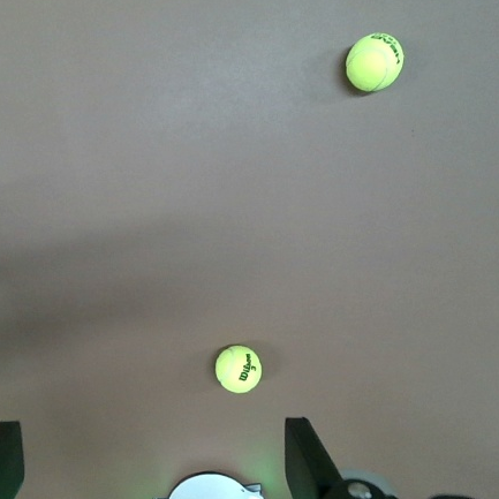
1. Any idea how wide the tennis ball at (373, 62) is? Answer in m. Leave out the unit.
0.066
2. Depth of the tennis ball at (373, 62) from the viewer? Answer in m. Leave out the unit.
0.538
